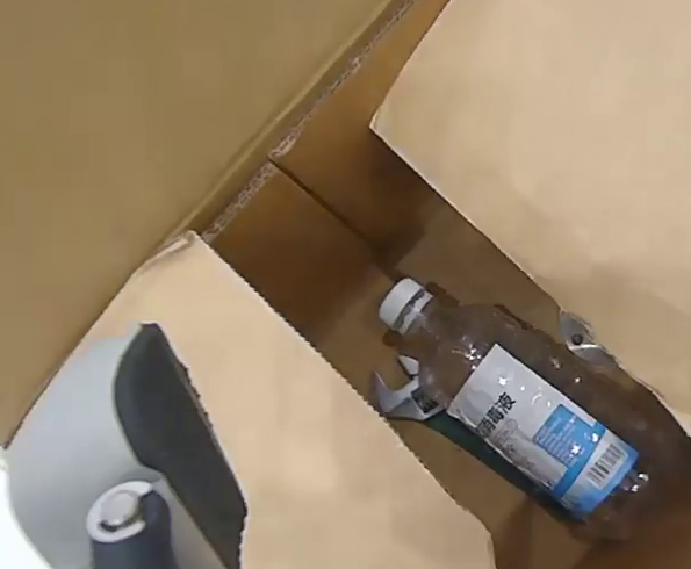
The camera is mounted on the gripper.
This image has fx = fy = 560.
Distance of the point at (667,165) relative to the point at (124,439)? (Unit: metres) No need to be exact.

Best guess: 0.20 m.

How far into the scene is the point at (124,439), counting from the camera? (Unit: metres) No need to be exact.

The depth is 0.09 m.

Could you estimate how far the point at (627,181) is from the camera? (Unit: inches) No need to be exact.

Maybe 8 in.

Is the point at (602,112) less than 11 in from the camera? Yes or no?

yes

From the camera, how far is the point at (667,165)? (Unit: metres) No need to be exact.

0.19 m from the camera.

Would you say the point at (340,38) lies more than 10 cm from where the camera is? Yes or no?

yes

